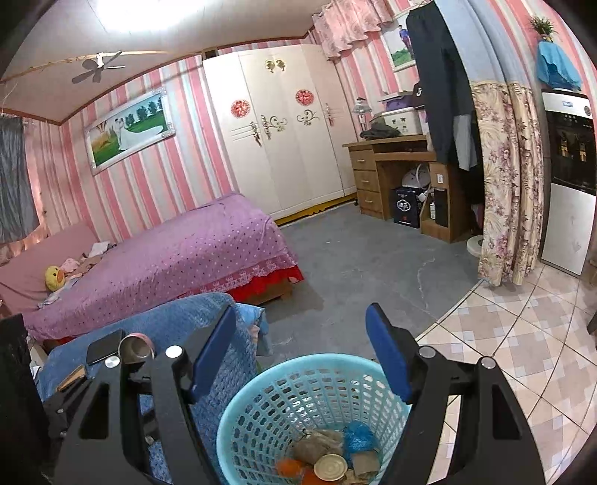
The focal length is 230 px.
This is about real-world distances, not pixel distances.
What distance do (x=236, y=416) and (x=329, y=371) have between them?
0.156m

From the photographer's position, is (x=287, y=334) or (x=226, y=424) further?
(x=287, y=334)

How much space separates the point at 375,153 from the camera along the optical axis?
1.758m

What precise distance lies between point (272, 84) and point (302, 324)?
2.443 m

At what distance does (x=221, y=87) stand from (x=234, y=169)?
0.964 metres

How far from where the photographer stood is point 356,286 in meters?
1.269

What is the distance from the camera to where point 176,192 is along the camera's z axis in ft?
8.651

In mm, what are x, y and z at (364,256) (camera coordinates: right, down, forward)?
(446, 79, 1536)

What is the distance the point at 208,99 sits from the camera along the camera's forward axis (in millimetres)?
2402

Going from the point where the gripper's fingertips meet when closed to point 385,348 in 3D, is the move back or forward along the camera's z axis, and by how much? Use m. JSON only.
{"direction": "back", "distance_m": 0.037}

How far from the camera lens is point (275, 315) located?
1218 mm

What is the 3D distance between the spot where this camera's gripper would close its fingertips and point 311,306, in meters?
1.132

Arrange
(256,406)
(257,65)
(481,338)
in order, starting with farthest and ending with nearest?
1. (257,65)
2. (481,338)
3. (256,406)

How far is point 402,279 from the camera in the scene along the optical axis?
1.201 m

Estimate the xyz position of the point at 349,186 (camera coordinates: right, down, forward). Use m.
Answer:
(0.629, -0.740, 2.782)

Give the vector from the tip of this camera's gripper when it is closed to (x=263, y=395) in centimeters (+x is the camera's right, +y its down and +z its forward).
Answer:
(-5.6, 19.4, 16.7)

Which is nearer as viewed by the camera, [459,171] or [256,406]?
[256,406]

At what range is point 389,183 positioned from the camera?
6.158ft

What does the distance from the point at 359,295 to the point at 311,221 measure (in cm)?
143.0

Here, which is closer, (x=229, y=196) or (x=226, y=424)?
(x=226, y=424)

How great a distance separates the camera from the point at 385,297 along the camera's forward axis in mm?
1107

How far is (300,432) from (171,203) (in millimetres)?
2994

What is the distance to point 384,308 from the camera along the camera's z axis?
1.040 meters

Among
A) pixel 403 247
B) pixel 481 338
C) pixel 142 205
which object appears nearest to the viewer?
pixel 481 338

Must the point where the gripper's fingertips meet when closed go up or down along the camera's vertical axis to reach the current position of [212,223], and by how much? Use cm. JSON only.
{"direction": "up", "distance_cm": 18.1}

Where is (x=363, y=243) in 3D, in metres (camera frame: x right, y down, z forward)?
(0.492, -0.012, 1.717)

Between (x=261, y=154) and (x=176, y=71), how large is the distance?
6.067 feet
